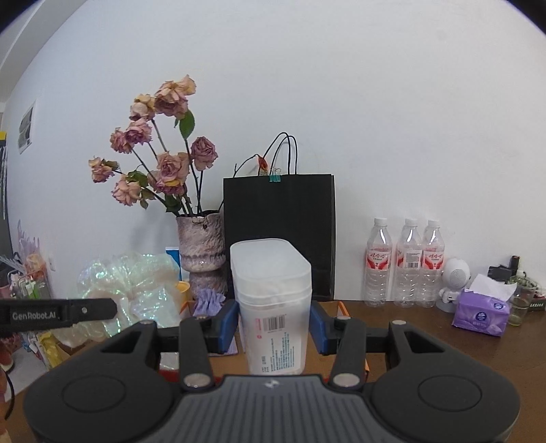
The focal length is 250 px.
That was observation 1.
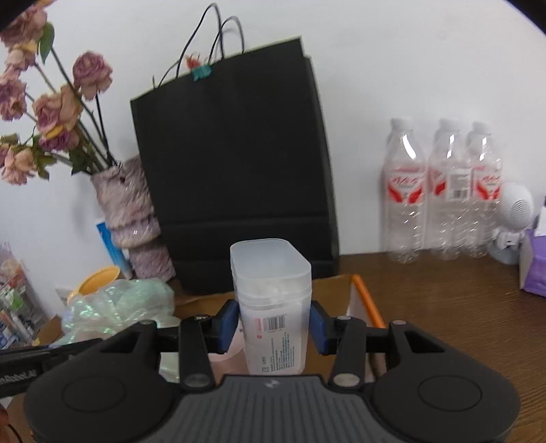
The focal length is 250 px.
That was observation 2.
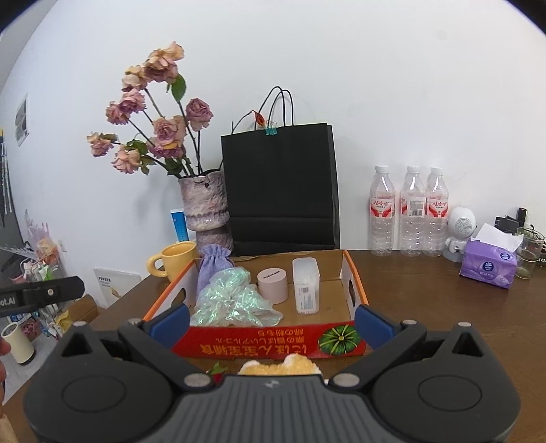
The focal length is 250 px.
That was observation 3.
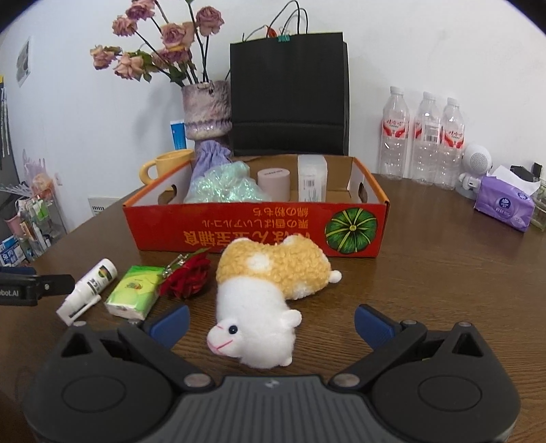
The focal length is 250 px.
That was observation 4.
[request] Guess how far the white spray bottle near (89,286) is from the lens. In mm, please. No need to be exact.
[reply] 232 mm.
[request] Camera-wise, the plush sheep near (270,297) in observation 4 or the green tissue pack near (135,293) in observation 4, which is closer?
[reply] The plush sheep.
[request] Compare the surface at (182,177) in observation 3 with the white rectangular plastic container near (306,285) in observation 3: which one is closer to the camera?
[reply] The white rectangular plastic container near (306,285) in observation 3.
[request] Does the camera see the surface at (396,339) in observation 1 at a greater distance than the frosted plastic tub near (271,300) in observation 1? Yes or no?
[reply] No.
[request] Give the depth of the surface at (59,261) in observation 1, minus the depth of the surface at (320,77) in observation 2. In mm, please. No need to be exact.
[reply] 806 mm.
